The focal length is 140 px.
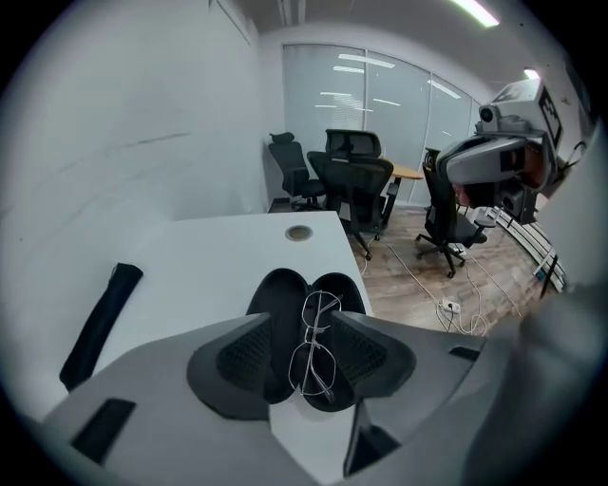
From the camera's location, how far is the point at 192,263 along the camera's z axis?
0.272 metres

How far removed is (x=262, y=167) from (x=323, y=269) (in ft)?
5.883

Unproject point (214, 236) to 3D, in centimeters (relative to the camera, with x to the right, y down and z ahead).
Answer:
(-24.0, -1.5, 34.7)

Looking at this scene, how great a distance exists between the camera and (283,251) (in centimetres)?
29.9

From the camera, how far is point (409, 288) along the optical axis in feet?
3.422

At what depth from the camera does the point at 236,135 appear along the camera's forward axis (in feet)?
2.900

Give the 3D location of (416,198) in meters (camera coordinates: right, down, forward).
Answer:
(2.155, -0.835, 2.266)

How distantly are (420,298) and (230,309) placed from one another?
1376 millimetres

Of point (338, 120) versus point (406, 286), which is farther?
point (338, 120)

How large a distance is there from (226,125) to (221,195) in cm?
49.4

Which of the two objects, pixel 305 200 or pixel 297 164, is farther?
pixel 305 200

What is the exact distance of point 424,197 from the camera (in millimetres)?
2240

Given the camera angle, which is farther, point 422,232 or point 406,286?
point 422,232

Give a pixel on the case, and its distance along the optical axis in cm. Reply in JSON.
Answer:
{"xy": [280, 295], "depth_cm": 19.1}

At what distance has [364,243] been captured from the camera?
53.05 inches

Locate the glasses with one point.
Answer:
(315, 362)

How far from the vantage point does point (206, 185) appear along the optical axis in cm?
63.0

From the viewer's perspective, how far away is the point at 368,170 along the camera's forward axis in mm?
677

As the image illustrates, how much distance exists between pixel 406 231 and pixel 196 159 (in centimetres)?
223.7
